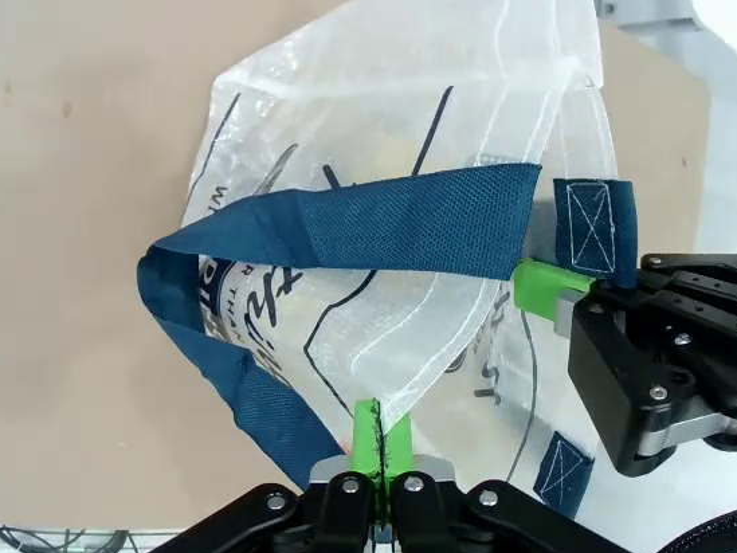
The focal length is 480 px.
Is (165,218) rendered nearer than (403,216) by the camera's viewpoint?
No

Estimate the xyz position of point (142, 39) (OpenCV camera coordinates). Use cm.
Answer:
(-18.1, -19.1, 32.9)

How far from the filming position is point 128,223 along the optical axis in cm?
36.1

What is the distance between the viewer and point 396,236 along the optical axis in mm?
145

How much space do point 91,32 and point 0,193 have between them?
147mm

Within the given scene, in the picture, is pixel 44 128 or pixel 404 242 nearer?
pixel 404 242

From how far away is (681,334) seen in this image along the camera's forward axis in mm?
140

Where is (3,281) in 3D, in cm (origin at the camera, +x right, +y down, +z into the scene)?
(-30.5, -0.1, 32.6)

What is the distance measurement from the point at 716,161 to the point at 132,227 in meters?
0.957

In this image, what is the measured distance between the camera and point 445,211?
0.452ft

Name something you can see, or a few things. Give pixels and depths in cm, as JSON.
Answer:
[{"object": "navy strap", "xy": [381, 226], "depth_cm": 14.7}]

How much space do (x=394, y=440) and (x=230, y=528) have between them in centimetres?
5.1

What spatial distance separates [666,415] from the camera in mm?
117

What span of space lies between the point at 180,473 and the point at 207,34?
39.8 cm

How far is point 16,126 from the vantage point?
30.4 cm

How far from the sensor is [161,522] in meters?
0.427

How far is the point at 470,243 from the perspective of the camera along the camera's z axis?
5.32 inches

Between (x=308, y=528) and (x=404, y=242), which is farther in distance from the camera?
(x=404, y=242)
